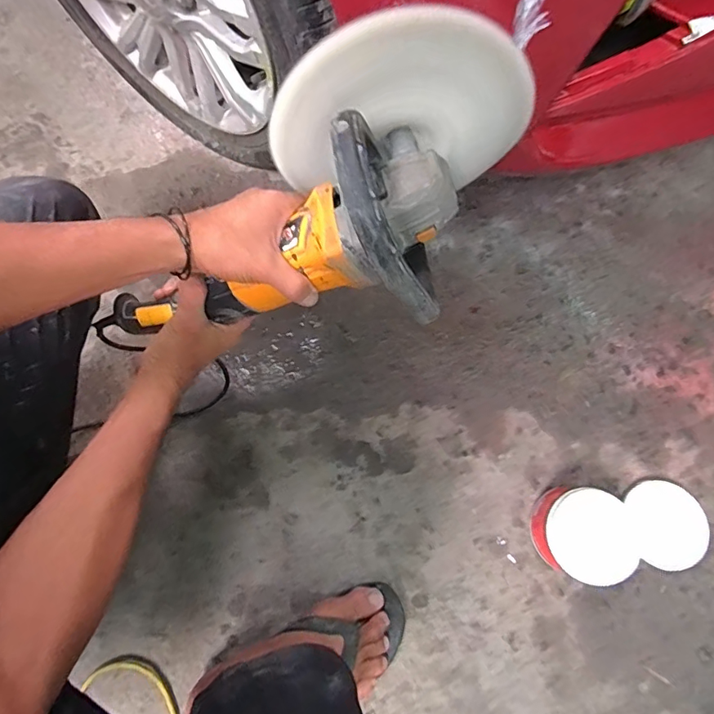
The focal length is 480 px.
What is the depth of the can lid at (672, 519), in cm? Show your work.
Endpoints: (666, 480), (667, 572)
True span ≈ 12.3 cm
Span in pixels = √((667 − 666)² + (572 − 480)²) = 92 px
Distance from the camera = focal length × true span ÷ span in pixels = 480 × 12.3 ÷ 92 = 64.2 cm
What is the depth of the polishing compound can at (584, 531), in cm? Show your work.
Endpoints: (531, 537), (635, 537)
True span ≈ 13.4 cm
Span in pixels = 635 − 531 = 104 px
Distance from the camera = focal length × true span ÷ span in pixels = 480 × 13.4 ÷ 104 = 61.8 cm
